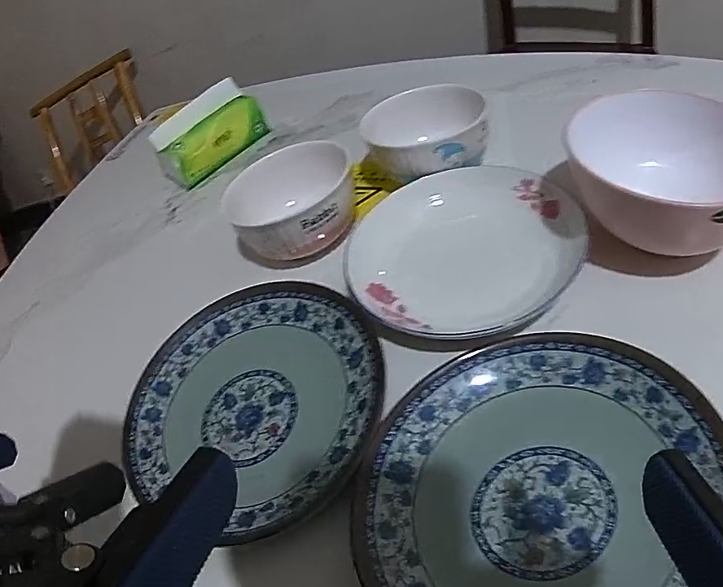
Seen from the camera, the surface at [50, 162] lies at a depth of 1.986m.
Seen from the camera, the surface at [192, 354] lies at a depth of 0.370m.
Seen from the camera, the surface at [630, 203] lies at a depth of 0.252m.
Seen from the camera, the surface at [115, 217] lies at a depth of 0.623m.
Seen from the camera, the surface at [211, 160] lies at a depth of 0.590m.
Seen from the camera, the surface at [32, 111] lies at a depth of 1.358m.
